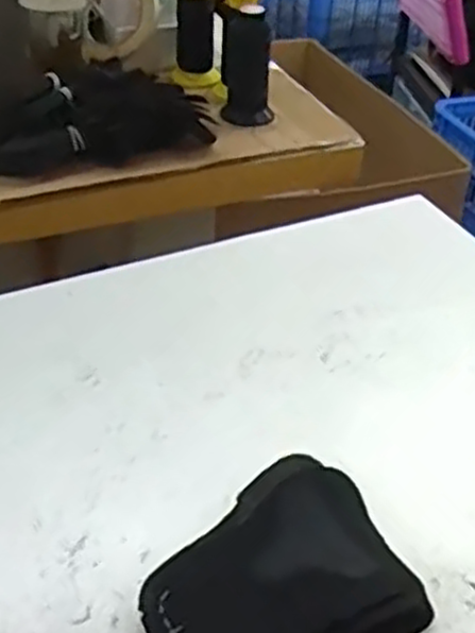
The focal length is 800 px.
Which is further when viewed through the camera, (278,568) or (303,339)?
(303,339)

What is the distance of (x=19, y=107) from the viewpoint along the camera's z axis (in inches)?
29.01

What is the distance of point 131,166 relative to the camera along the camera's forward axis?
0.743 metres

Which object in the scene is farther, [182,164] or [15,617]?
[182,164]

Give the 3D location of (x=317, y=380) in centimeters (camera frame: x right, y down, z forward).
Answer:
(5.7, 4.5, 57.6)

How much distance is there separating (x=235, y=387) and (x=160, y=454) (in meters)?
0.075

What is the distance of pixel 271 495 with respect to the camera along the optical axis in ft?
1.547

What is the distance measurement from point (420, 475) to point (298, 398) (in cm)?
9.9

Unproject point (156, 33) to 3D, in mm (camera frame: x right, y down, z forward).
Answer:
(-93, -323, 887)

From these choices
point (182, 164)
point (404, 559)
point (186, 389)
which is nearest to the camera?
point (404, 559)

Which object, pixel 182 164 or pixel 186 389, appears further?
pixel 182 164

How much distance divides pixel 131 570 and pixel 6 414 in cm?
13.8

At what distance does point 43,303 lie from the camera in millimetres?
610

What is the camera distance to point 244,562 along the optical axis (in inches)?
17.58

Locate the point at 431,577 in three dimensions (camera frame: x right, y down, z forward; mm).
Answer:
(110, 146, 462)

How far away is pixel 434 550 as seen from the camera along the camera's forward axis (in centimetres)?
47.7

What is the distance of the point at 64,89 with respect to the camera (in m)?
0.734

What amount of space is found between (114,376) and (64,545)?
125 millimetres

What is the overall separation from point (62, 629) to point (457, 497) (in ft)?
0.797

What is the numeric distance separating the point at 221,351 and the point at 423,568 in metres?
0.208

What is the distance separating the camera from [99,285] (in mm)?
633

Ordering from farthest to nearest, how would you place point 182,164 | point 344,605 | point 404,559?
1. point 182,164
2. point 404,559
3. point 344,605

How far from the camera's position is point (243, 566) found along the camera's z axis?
0.445 meters
